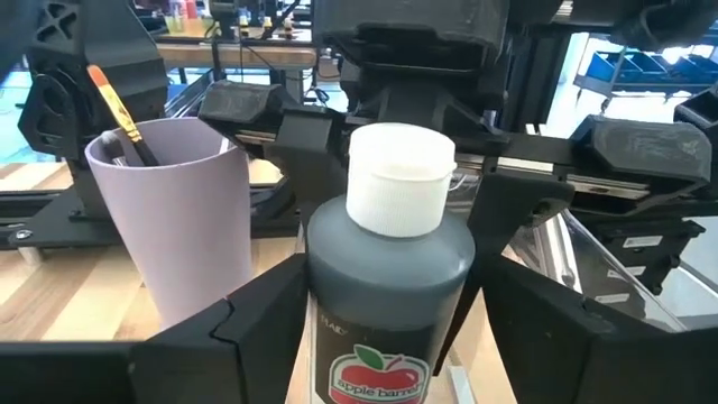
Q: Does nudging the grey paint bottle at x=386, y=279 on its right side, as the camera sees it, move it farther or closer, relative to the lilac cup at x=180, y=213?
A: Closer.
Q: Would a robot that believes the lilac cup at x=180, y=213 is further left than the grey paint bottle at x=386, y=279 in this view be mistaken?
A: No.
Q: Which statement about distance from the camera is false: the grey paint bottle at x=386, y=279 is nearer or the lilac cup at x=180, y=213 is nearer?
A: The lilac cup is nearer.
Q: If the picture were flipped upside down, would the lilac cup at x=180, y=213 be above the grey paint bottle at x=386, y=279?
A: No.
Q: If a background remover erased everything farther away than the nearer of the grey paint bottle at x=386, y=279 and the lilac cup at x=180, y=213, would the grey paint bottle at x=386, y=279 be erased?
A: No.
